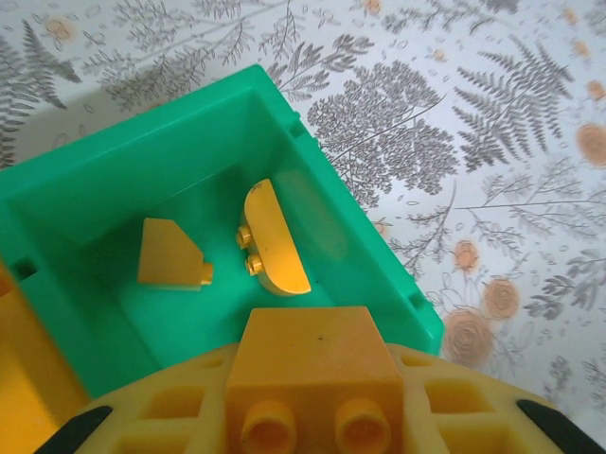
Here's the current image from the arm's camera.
Can you tell how far the green bin at (369,255) is from the camera? Reply in plain English. Somewhere near 155 mm.
Estimate the camera's range to the yellow brick at (312,364). Reply in plain English. Roughly 67 mm.
Depth to the spot at pixel (297,243), please. Reply in plain English. About 215 mm from the camera.
When you look at this photo, can you tell me which of the two, the spot at pixel (189,144) or the spot at pixel (562,265), is positioned farther away from the camera that took it? Reply in plain English. The more distant is the spot at pixel (562,265).
